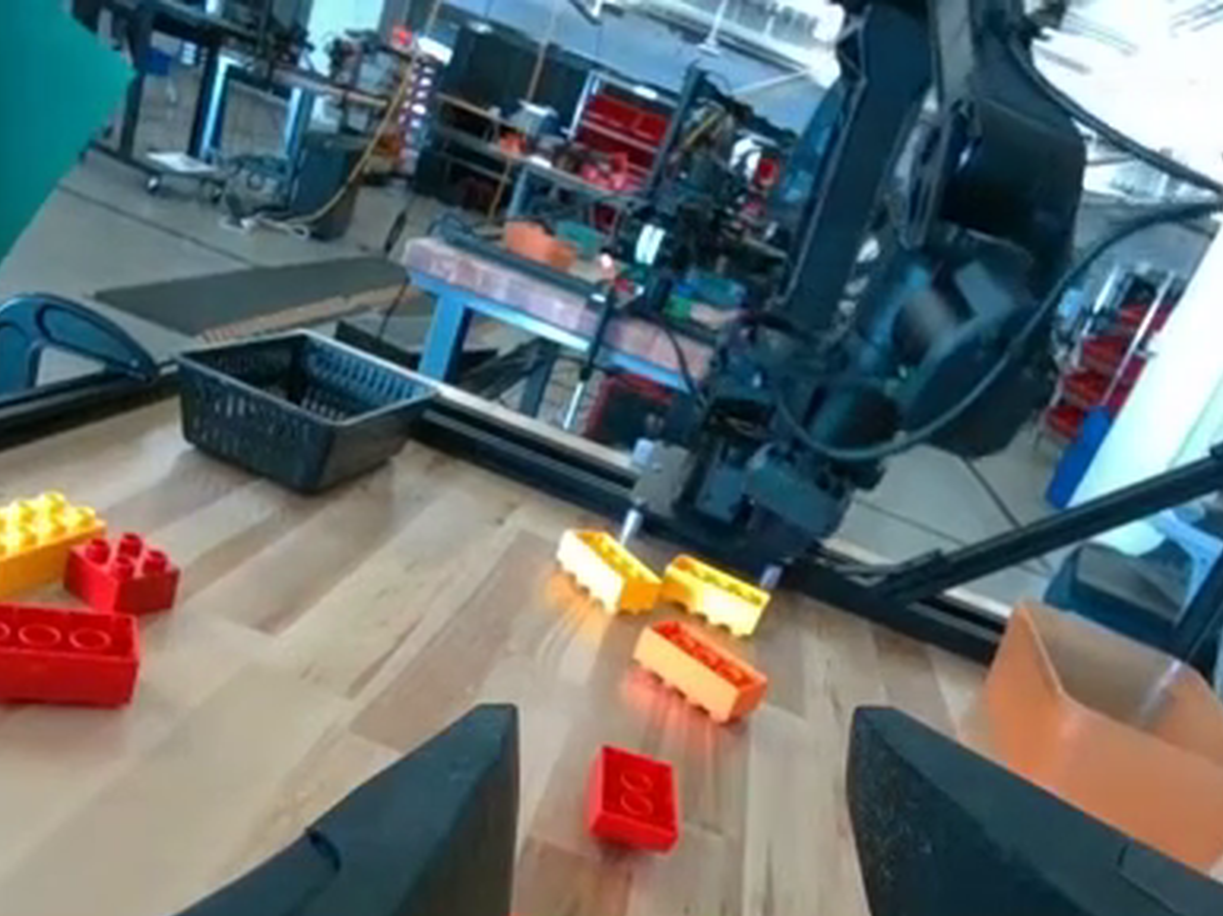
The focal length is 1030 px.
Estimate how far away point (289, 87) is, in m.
4.197
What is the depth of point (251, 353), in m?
0.676
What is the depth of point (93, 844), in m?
0.314
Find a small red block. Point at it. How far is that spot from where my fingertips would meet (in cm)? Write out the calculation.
Where the fingertips would meet: at (705, 760), depth: about 11.0 cm
Small red block: at (118, 572), depth: about 42.4 cm
Forward = object depth - fingertip depth = 42.4 - 11.0 = 31.4 cm
Right of the fingertips: about -21.4 cm
Down from the fingertips: about -2.3 cm
Total distance = sqrt(forward^2 + right^2 + down^2) = sqrt(31.4^2 + (-21.4)^2 + (-2.3)^2) = 38.1 cm
